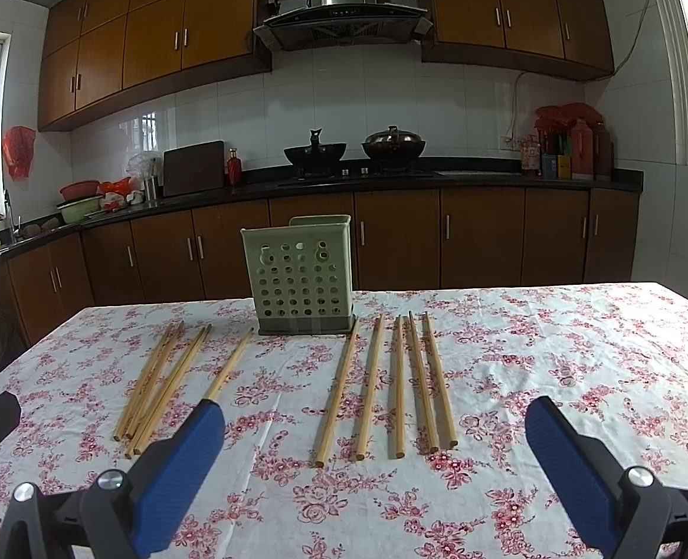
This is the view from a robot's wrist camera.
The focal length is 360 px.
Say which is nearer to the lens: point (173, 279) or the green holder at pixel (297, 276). the green holder at pixel (297, 276)
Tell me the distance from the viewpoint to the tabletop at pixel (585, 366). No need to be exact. 0.3 m.
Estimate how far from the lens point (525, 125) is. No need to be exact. I'd estimate 1.9 m.
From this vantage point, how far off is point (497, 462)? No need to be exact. The camera is 0.2 m from point (497, 462).
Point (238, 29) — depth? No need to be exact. 1.5 m, roughly.
